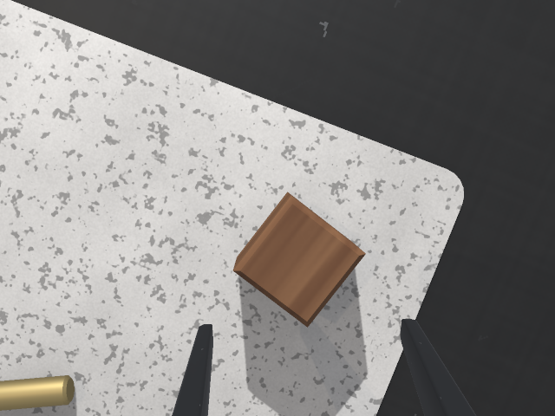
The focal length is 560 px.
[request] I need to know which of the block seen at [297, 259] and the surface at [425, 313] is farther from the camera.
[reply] The surface at [425, 313]
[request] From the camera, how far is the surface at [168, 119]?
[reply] 17.4 cm
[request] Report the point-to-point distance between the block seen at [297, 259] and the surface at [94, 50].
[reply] 9.0 cm
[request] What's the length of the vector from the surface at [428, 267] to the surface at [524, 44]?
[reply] 7.5 cm
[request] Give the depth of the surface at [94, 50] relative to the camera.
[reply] 17.2 cm
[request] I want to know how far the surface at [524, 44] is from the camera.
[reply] 17.6 cm
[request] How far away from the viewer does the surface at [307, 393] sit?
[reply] 18.2 cm
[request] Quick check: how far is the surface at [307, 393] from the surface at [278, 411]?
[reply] 1.1 cm
